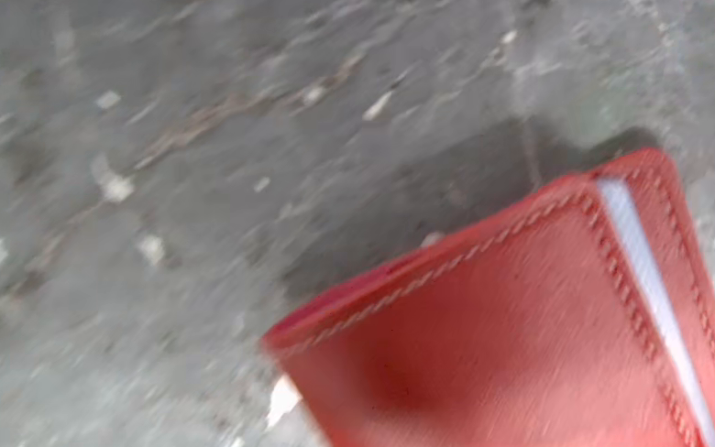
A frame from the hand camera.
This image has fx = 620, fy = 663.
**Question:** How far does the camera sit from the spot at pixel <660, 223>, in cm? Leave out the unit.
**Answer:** 10.7

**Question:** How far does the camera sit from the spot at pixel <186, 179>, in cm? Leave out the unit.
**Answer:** 13.1

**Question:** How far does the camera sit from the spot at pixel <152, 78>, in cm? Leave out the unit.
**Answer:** 12.8

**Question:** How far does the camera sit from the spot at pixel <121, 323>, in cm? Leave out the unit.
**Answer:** 14.2

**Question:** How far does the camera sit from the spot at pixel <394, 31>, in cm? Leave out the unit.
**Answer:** 11.6

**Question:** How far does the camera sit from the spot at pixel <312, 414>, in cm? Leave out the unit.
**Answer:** 11.9

